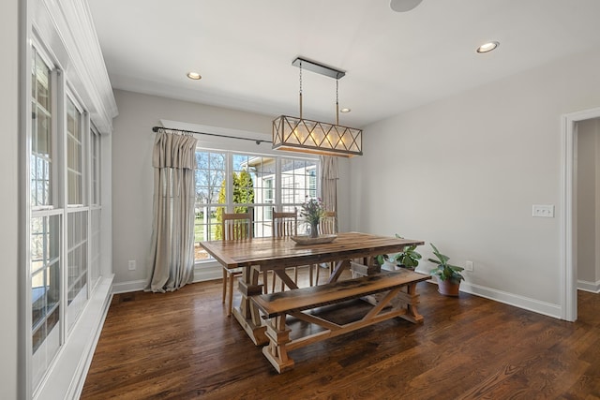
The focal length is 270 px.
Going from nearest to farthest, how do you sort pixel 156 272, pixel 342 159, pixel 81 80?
1. pixel 81 80
2. pixel 156 272
3. pixel 342 159

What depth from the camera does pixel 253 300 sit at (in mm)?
2113

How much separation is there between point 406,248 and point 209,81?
3470mm

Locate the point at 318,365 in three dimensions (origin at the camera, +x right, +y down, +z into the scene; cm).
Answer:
(13, 119, 191)

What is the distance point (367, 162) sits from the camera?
496cm

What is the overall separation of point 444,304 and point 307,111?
128 inches

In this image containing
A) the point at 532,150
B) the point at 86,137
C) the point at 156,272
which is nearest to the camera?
the point at 86,137

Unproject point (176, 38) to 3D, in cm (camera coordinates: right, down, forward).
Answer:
(-108, -141, 234)

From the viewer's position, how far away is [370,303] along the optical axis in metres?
3.07

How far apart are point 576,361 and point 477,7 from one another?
2688mm

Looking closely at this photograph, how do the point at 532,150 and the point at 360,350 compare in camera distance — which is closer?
the point at 360,350

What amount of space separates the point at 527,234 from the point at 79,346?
416 cm

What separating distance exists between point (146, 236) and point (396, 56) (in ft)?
11.8

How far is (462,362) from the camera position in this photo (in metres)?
1.94

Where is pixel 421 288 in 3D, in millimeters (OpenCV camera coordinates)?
(1626, 1180, 3580)

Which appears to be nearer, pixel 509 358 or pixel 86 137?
pixel 509 358

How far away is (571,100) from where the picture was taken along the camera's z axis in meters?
2.62

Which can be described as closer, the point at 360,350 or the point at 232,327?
the point at 360,350

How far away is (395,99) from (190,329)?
3721 millimetres

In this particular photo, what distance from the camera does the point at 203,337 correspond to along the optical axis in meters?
2.29

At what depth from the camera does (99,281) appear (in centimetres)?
299

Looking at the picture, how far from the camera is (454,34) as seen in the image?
2271 mm

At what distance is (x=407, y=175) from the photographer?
4242mm
